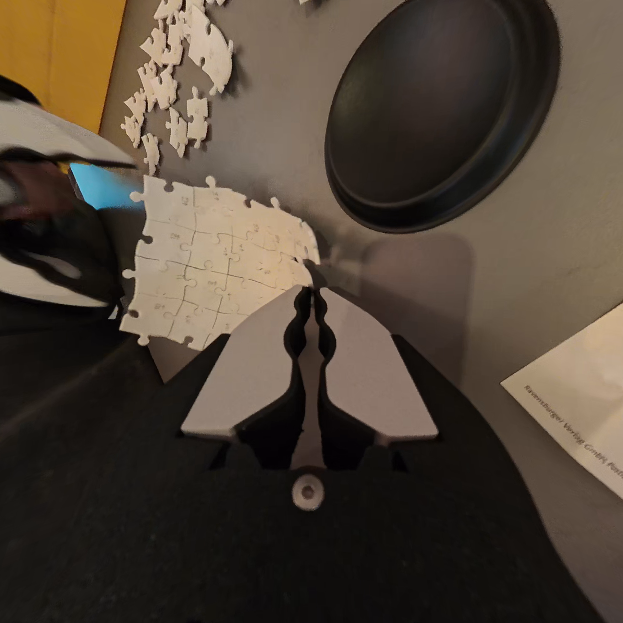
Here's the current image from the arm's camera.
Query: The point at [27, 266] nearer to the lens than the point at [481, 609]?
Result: No
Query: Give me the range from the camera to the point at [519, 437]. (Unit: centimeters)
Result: 10.5 cm
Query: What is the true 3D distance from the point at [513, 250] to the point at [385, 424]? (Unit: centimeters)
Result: 8.5 cm
